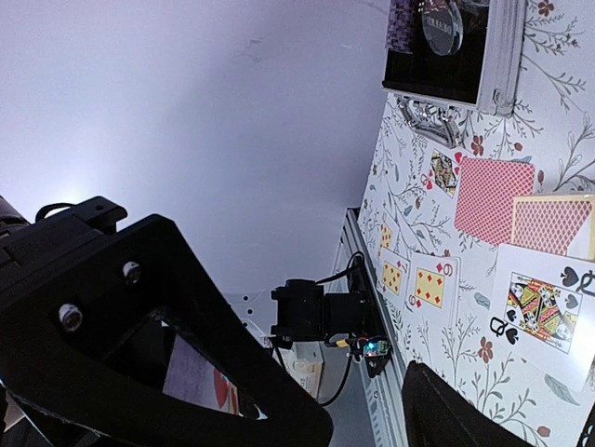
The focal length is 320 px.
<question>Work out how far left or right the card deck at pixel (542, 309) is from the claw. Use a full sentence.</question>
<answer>The lateral shift required before the jaws line up with the card deck at pixel (542, 309) is 131 mm right.</answer>
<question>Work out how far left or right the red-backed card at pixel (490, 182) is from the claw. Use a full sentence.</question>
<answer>The lateral shift required before the jaws line up with the red-backed card at pixel (490, 182) is 147 mm right.</answer>
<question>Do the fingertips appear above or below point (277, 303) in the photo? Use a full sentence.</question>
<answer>The fingertips appear below point (277, 303) in the photo.</answer>
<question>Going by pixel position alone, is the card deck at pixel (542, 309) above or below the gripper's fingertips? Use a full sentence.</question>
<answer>The card deck at pixel (542, 309) appears above the gripper's fingertips in the image.</answer>
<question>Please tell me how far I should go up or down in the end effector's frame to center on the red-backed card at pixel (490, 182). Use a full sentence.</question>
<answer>Aligning the fingers with the red-backed card at pixel (490, 182), as seen in the wrist camera, takes a vertical move of 24 mm up.</answer>
